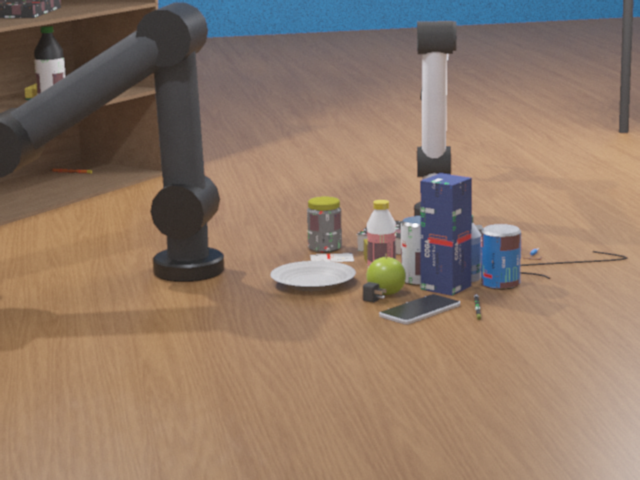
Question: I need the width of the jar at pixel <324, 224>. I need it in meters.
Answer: 0.07 metres

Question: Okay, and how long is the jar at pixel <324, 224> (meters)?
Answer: 0.11 metres

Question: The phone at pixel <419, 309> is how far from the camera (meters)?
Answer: 2.57 metres

